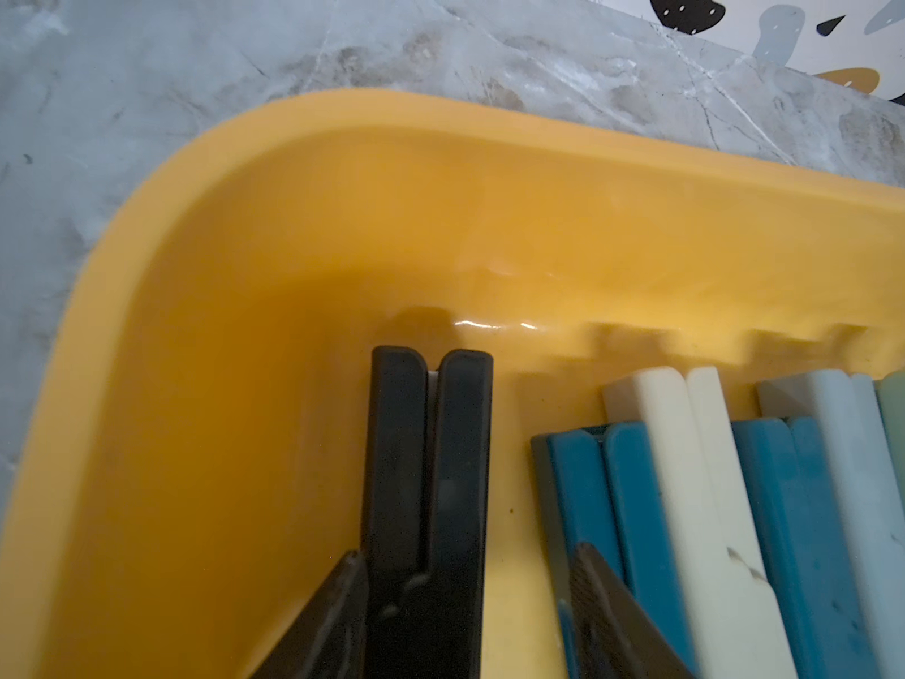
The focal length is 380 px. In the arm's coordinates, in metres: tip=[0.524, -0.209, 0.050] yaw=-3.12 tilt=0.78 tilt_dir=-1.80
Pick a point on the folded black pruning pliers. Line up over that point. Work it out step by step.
Folded black pruning pliers: pixel (427, 471)
Where the gripper would land: (461, 569)
Gap right in the picture: about -0.011 m
Gap up in the picture: about 0.021 m
Picture right, in the arm's axes = (cos(yaw), sin(yaw)) = (cos(-3.12), sin(-3.12)) = (-1.000, -0.022)
Picture up, in the arm's axes = (-sin(yaw), cos(yaw)) = (0.022, -1.000)
Move = gap right * picture right + gap up * picture up = -0.011 * (-1.000, -0.022) + 0.021 * (0.022, -1.000) = (0.011, -0.021) m
Goal = tip + move = (0.524, -0.209) + (0.011, -0.021) = (0.535, -0.230) m
Length of the move = sqrt(0.011^2 + (-0.021)^2) = 0.024 m
Lined up already (within 0.02 m)? 0.024 >= 0.02, so no
